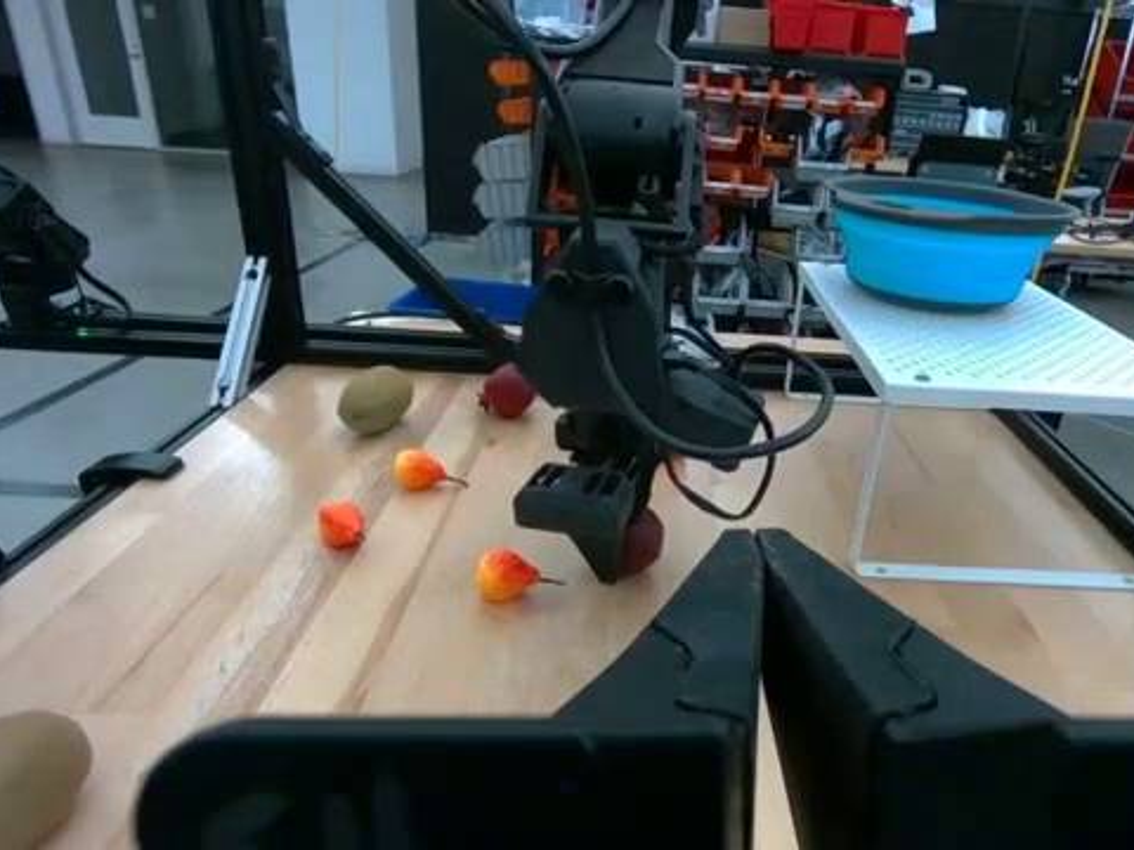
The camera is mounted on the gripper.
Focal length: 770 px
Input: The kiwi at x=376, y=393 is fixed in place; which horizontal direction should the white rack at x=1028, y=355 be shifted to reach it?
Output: left
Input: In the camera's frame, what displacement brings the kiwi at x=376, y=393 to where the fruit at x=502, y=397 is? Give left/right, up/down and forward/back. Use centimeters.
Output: right by 9.5 centimeters, down by 0.2 centimeters, forward by 4.0 centimeters
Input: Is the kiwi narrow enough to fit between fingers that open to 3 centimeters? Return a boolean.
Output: false
